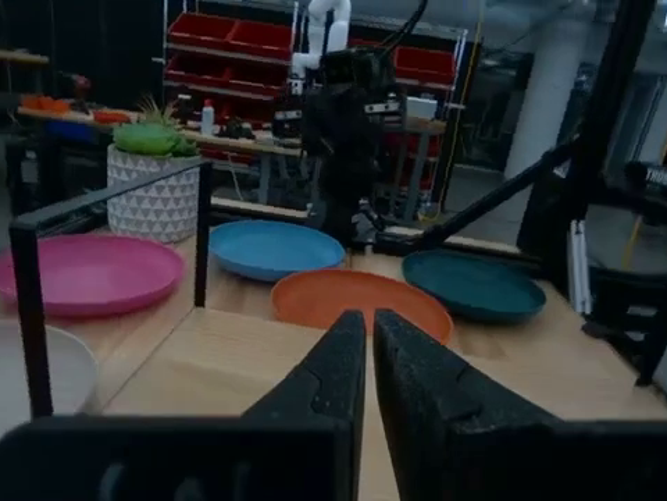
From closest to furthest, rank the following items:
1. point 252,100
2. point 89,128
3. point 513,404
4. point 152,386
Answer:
point 513,404 < point 152,386 < point 89,128 < point 252,100

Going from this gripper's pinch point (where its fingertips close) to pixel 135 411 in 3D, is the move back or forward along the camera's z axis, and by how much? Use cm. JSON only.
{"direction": "forward", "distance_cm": 20.5}

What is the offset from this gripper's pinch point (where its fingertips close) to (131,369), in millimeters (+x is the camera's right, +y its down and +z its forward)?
(-177, 78, 259)

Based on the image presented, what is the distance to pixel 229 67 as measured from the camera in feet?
11.418

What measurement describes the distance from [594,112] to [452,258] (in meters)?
0.297

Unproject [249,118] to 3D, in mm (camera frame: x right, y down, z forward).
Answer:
(-657, -1024, 3514)

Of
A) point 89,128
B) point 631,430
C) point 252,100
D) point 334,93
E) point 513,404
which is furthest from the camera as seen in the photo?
point 252,100

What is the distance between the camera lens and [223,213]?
0.802m

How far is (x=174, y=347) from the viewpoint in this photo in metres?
0.394

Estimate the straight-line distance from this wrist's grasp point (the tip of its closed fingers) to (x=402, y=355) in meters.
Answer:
0.031

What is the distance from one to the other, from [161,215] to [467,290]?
1.465 ft

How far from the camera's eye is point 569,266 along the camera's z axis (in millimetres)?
708

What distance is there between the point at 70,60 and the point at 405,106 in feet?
12.571

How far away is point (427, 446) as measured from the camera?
67 mm

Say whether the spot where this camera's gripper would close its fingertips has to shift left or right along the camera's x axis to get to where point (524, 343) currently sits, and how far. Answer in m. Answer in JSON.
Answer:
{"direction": "right", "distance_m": 0.216}

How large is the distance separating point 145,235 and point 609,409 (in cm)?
59.8

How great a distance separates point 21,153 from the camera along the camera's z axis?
2.772 metres

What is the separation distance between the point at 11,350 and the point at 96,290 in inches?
4.81

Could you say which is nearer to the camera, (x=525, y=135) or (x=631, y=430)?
(x=631, y=430)

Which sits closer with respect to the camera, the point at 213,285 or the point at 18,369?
the point at 18,369

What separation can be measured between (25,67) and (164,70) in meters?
0.991

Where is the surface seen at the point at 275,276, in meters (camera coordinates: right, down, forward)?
(-0.071, 0.032, 0.553)

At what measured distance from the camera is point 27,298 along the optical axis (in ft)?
0.641

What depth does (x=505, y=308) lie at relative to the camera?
1.952 feet

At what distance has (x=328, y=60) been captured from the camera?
0.578 meters

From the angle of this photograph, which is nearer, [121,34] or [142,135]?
[142,135]

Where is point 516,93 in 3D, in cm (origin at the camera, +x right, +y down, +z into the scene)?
(165.0, -141.2, 405.9)
